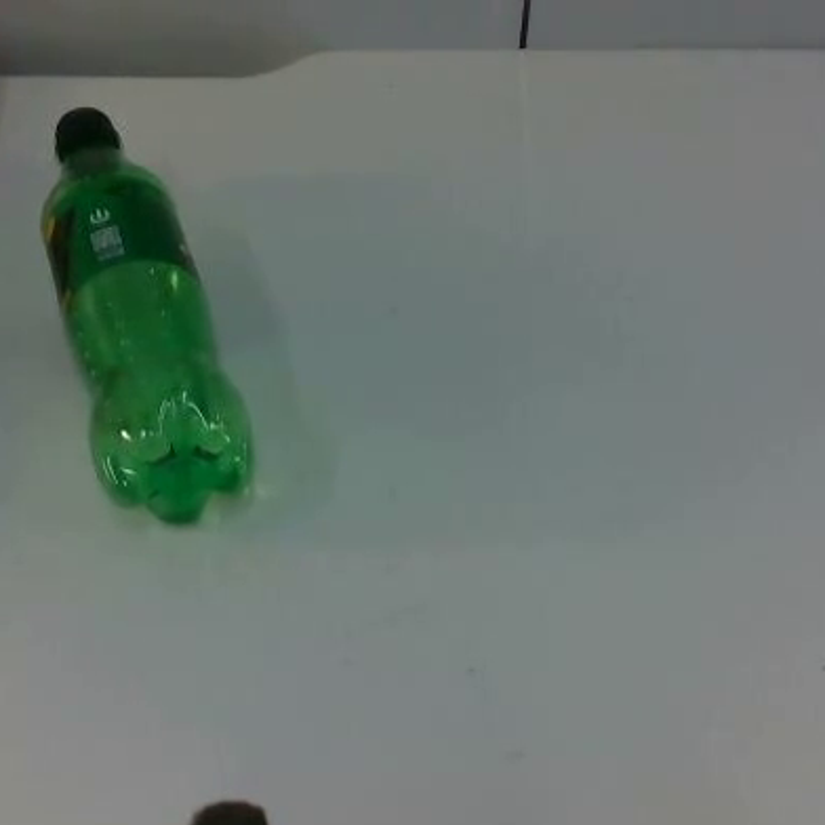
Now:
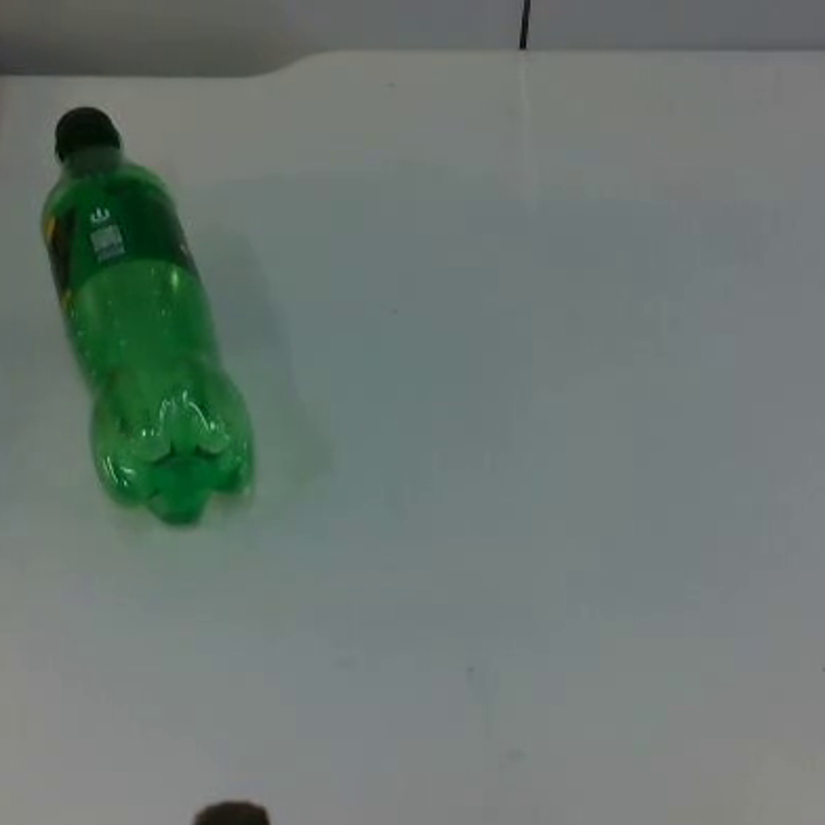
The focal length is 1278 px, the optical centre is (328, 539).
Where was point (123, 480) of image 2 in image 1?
[122, 481]
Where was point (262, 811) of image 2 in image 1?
[259, 811]
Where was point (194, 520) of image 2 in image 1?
[194, 520]
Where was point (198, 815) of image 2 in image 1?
[196, 815]
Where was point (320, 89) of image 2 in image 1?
[320, 88]
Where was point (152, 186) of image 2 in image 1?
[151, 186]
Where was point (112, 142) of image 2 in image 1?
[112, 142]
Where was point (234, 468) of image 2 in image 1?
[233, 468]
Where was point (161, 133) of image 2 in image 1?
[160, 133]
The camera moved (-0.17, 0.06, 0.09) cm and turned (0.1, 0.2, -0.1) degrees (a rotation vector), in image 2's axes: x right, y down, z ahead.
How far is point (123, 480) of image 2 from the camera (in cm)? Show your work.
In image 1: (122, 481)
Lens distortion: small
Corrected for the turn = (122, 481) rotated by (-0.1, -0.2, 0.1) degrees = (118, 483)
Shift in x = 118 - 123 = -5 px, too small to triangulate
Depth by eye ≈ 48.1 cm
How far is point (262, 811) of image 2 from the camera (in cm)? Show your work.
In image 1: (259, 811)
Lens distortion: small
Corrected for the turn = (259, 811) rotated by (-0.1, -0.2, 0.1) degrees = (254, 813)
Shift in x = 254 - 262 = -8 px, too small to triangulate
Depth by eye ≈ 42.2 cm
